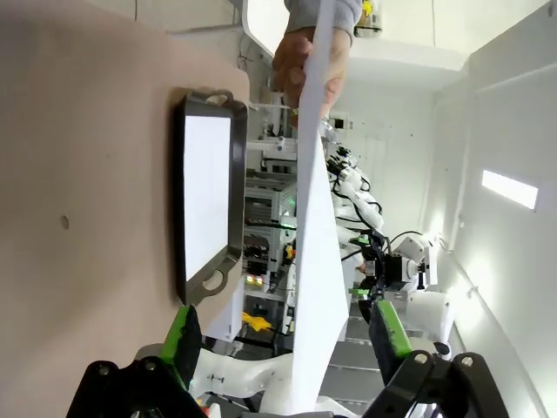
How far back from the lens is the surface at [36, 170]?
23.5 centimeters

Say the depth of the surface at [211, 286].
64.7 centimeters

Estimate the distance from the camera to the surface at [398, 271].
59.7 centimeters

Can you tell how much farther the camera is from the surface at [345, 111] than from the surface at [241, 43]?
205.2 centimeters

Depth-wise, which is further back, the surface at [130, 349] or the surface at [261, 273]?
the surface at [261, 273]

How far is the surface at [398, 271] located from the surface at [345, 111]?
471.0 centimeters

